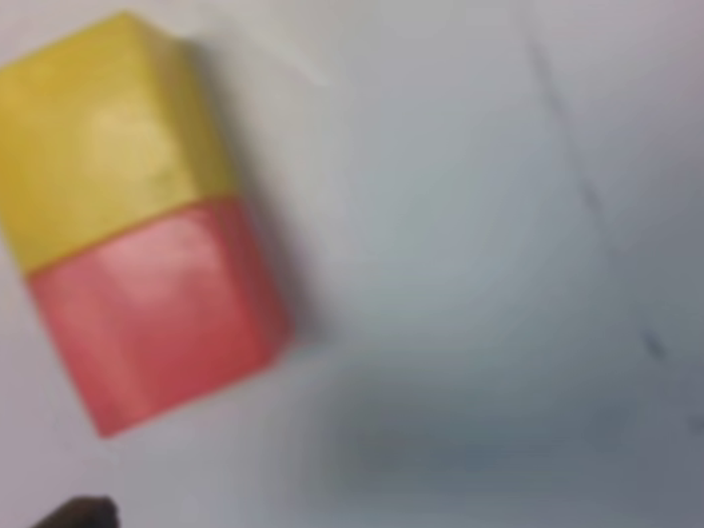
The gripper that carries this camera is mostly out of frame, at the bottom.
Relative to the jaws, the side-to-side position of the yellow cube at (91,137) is 5.7cm left.
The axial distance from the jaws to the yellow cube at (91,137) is 6.4cm.
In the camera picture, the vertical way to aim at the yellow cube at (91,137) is up.
